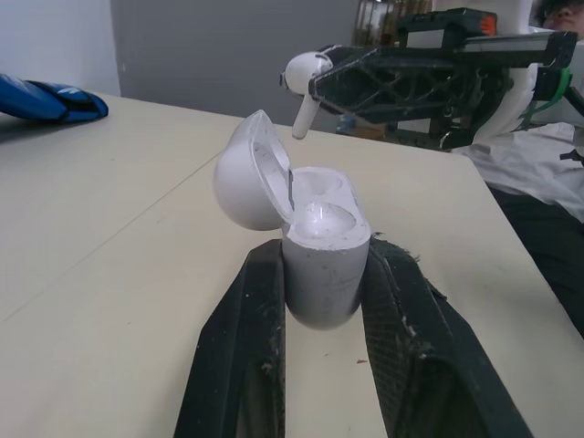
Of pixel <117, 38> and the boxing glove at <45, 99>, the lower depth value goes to the boxing glove at <45, 99>.
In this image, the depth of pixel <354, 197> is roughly 0.095 metres.
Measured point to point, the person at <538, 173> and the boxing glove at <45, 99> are 1.195 metres apart.
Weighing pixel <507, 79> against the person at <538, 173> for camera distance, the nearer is pixel <507, 79>.
